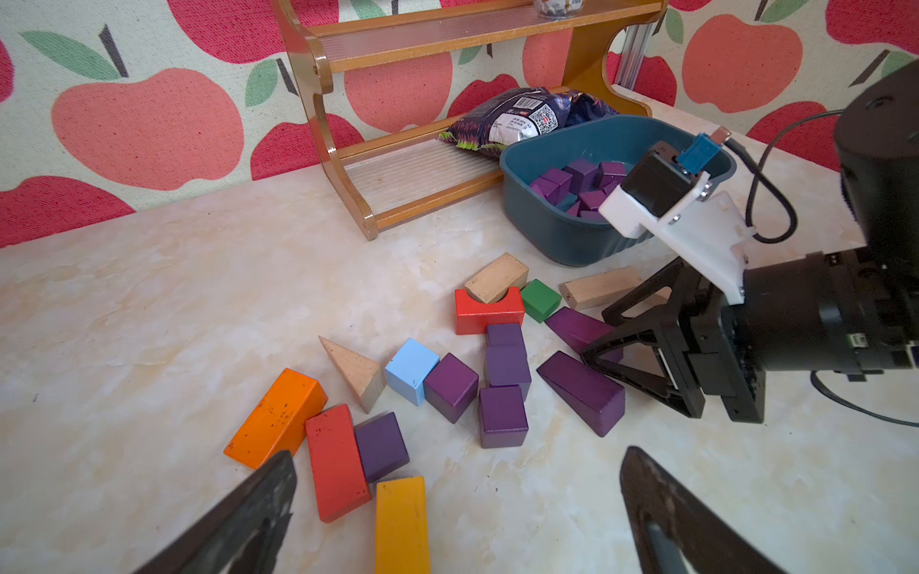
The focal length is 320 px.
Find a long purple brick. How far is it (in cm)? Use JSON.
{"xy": [595, 395], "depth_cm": 23.1}
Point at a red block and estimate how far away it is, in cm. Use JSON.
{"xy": [342, 491], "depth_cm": 19.8}
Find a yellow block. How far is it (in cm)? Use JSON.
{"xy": [403, 555], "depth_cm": 17.7}
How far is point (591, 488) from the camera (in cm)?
21.1
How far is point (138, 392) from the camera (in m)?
0.256
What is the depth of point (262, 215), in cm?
40.8
